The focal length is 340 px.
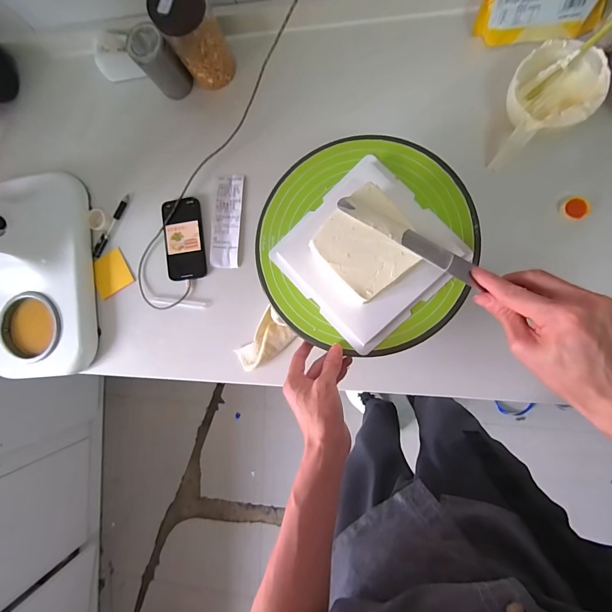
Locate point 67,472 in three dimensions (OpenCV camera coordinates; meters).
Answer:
(-0.923, 0.646, 1.306)

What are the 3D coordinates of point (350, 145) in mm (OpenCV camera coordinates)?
(60, -217, 456)

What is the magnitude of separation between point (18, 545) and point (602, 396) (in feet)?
5.34

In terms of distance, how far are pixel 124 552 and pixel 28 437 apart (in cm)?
76.4

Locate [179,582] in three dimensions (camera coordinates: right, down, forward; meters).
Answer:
(-0.535, 1.169, 1.426)

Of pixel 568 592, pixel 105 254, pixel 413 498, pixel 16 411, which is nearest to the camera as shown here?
pixel 568 592

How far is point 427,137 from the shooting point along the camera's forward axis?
25.34 inches

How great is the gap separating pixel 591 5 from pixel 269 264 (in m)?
0.59

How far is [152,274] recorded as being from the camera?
2.094 feet

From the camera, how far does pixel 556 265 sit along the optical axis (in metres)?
0.55

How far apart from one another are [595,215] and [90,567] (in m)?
2.02

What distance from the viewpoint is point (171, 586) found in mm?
1431

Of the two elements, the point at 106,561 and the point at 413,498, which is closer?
the point at 413,498

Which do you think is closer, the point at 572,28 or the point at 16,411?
the point at 572,28

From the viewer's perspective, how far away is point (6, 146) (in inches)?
26.80

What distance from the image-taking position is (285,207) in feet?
1.54

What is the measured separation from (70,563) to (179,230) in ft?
4.93

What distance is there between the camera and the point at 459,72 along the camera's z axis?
0.59 m

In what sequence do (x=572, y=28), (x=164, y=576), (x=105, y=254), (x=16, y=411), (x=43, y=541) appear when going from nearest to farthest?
(x=572, y=28), (x=105, y=254), (x=16, y=411), (x=43, y=541), (x=164, y=576)

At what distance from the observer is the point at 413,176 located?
0.44m

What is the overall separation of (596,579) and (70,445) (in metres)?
1.56

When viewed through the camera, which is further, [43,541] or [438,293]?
[43,541]

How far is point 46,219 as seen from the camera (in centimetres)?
61.1
